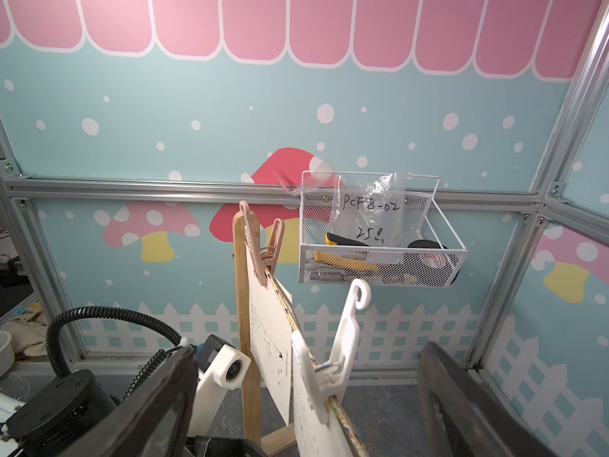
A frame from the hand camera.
The z-distance from the camera to the spot at <214, 154> is 46.4 cm.
Of the spot at <189, 90> and the spot at <130, 346>, the one with the larger depth is the spot at <130, 346>.
From where the picture was taken, the spot at <250, 82> is about 42.1 cm away.
Along the camera's viewing axis, the spot at <521, 55> is 43.1 cm out.
As the crow flies, the spot at <419, 283> to the spot at <130, 346> is 68.0 cm.
The spot at <607, 401> appears at a camera distance of 43.3 cm.
The spot at <419, 283> lies at roughly 43.1 cm from the camera.
